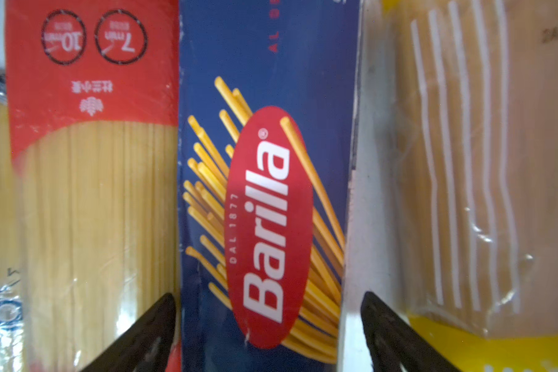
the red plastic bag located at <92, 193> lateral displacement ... left 79 millimetres
